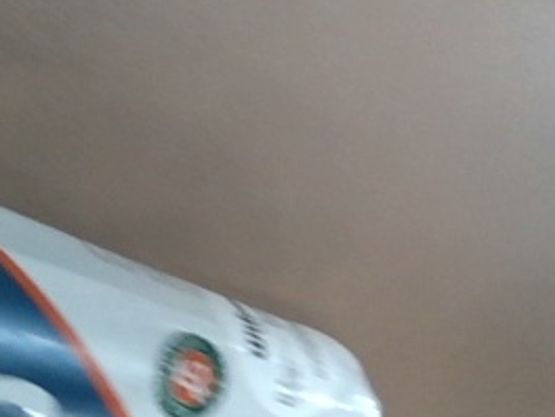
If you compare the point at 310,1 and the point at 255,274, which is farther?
the point at 255,274

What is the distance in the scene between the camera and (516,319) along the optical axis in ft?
1.728

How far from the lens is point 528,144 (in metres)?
0.477

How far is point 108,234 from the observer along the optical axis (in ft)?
1.013

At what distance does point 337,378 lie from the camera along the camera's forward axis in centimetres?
32.4

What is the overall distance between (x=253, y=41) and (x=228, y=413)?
0.480ft

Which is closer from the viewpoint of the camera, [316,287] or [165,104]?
[165,104]

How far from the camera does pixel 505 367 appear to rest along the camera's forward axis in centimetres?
53.7

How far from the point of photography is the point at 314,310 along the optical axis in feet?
1.304

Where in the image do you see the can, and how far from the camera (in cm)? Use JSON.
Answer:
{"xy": [87, 373], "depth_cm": 23.1}

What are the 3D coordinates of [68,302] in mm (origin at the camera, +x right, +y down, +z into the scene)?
(-60, 27, 231)

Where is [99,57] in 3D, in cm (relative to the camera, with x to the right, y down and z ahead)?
(-6.2, -5.2, 28.6)

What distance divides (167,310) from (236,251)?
95mm

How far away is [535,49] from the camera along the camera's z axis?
0.454 meters

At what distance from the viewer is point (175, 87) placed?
310 mm

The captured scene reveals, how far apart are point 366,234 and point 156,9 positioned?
0.542ft

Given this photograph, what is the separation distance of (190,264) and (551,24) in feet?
0.833

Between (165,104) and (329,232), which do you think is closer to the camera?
(165,104)
